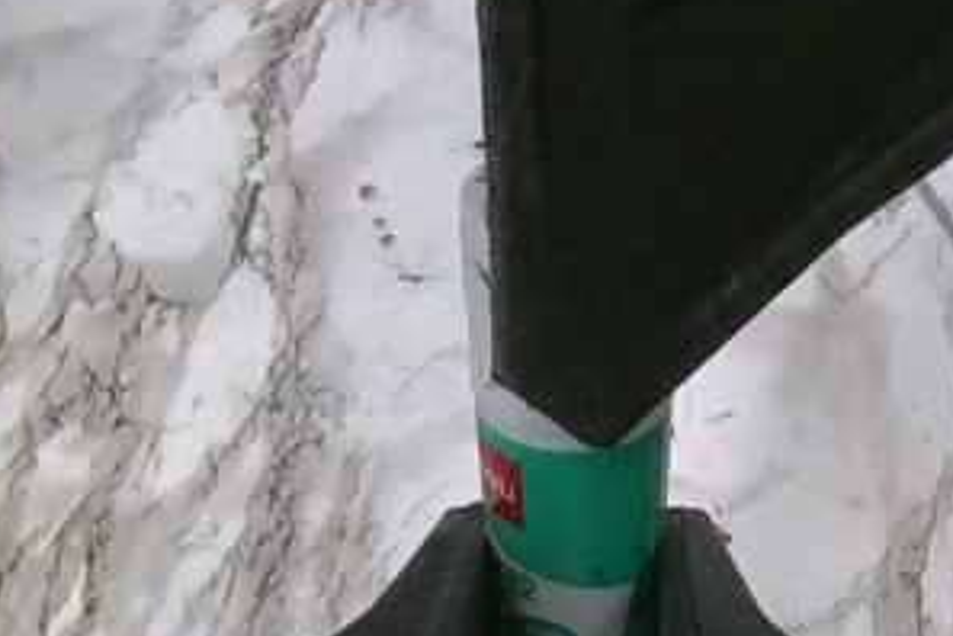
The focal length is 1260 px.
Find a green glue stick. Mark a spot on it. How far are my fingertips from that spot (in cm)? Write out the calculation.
Where the fingertips would meet: at (582, 541), depth: about 14.9 cm
Green glue stick: at (575, 512), depth: about 11.9 cm
Forward = object depth - fingertip depth = 11.9 - 14.9 = -3.0 cm
Right of the fingertips: about 0.1 cm
Down from the fingertips: about -0.7 cm
Straight-line distance = sqrt(forward^2 + right^2 + down^2) = sqrt((-3.0)^2 + 0.1^2 + (-0.7)^2) = 3.1 cm
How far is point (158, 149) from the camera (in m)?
0.406
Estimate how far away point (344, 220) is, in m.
0.396
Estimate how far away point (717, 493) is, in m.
0.356
